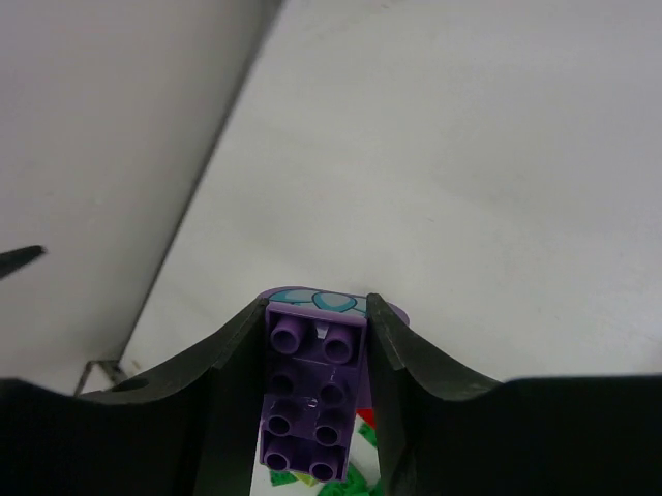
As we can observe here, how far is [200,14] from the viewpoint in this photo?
2.187 ft

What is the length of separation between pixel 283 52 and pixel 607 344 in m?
0.573

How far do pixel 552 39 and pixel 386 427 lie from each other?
0.457 m

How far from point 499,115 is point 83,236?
2.067 feet

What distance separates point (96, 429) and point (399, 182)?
449 mm

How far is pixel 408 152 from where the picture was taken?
1.550 feet

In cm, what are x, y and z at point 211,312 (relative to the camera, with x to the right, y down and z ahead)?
(-17.7, 9.0, 59.6)

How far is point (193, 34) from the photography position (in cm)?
67.1

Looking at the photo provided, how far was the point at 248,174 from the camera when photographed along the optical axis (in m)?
0.614

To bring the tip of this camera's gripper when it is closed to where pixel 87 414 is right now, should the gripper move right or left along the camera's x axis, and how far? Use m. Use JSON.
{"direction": "left", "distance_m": 0.020}

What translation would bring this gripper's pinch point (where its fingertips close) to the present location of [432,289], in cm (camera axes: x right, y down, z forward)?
(10.8, 2.1, 27.3)

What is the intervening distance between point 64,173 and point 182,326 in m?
0.286

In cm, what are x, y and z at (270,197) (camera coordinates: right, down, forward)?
(-8.8, -7.5, 57.8)

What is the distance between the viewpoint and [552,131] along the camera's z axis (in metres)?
0.390

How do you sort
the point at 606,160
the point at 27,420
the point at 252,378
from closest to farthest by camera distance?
the point at 27,420 < the point at 252,378 < the point at 606,160

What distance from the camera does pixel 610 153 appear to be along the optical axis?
35.9 cm

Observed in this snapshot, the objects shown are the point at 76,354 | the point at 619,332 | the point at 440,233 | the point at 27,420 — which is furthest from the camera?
the point at 76,354

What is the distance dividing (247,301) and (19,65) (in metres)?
0.418

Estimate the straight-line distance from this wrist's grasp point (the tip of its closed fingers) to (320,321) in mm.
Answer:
21

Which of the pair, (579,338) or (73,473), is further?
(579,338)

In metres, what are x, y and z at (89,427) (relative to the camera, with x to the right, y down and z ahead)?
(-0.026, 0.019, 0.042)

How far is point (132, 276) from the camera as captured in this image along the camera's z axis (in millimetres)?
747

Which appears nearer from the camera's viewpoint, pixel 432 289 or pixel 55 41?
pixel 432 289

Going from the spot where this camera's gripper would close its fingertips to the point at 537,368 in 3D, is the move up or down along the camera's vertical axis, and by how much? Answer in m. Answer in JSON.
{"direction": "down", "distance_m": 0.084}

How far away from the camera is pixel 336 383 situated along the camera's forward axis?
12.5 centimetres

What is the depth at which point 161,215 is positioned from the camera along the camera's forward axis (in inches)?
29.44

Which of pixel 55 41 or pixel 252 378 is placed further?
pixel 55 41
